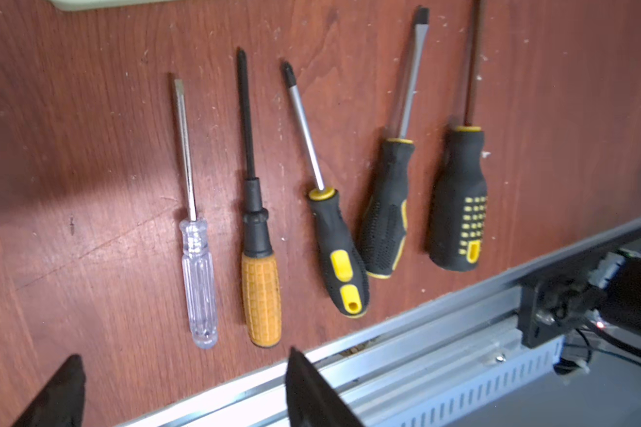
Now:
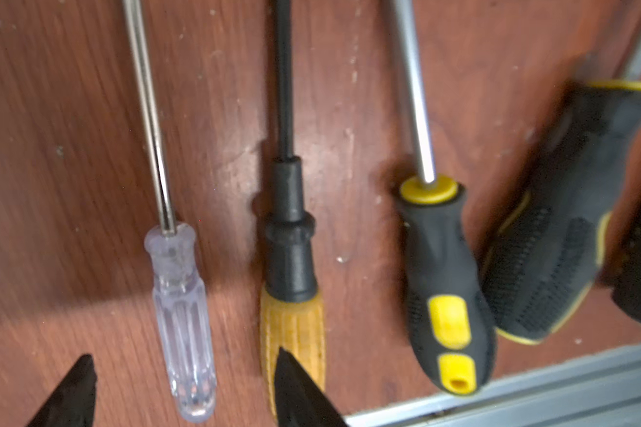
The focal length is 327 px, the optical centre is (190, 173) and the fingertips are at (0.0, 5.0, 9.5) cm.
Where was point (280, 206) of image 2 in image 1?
[249, 203]
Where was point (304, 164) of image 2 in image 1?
[260, 182]
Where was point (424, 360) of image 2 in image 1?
[334, 296]
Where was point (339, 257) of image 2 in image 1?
[282, 237]
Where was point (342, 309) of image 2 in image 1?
[287, 272]
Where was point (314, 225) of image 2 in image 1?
[268, 214]
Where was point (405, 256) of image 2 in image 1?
[317, 234]
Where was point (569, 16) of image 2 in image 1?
[373, 109]
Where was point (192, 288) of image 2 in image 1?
[205, 255]
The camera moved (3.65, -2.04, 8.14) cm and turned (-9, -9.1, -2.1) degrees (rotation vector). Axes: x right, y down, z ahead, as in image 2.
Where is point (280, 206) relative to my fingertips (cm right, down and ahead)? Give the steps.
In image 1: (249, 203)
Lens distortion: small
Corrected for the turn = (249, 203) rotated by (9, 9.1, 2.1) degrees = (304, 155)
Shift in y = 155 − 206 = -51 px
Pixels from centre = 155 − 173 = -18 px
Depth = (focal length × move down − pixels from centre × move ahead) / shift = (327 × (-2.04) − (-18) × 8.14) / (-51) = (-667.08 − (-146.52)) / (-51) = -520.56 / (-51) = 10.2 cm
Right of the camera = (x − centre x) × depth / focal length = (280 − 190) × 10.2 / 327 = 2.8 cm
Down from the camera = (y − centre y) × depth / focal length = (206 − 173) × 10.2 / 327 = 1.0 cm
Offset = (right, down, depth) − fingertips = (2.8, 1.0, 10.2) − (0.0, 5.0, 9.5) = (2.8, -4.0, 0.7) cm
Would the fingertips close on that exact spot? no
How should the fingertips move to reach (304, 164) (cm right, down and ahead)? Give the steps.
In image 1: (260, 182)
Lens distortion: small
Corrected for the turn = (260, 182) rotated by (9, 9.1, 2.1) degrees = (318, 133)
Shift in y = 133 − 164 = -31 px
Pixels from centre = 133 − 173 = -40 px
Depth = (focal length × move down − pixels from centre × move ahead) / shift = (327 × (-2.04) − (-40) × 8.14) / (-31) = (-667.08 − (-325.6)) / (-31) = -341.48 / (-31) = 11.0 cm
Right of the camera = (x − centre x) × depth / focal length = (304 − 190) × 11.0 / 327 = 3.8 cm
Down from the camera = (y − centre y) × depth / focal length = (164 − 173) × 11.0 / 327 = -0.3 cm
Offset = (right, down, depth) − fingertips = (3.8, -0.3, 11.0) − (0.0, 5.0, 9.5) = (3.8, -5.3, 1.5) cm
Would the fingertips close on that exact spot? no
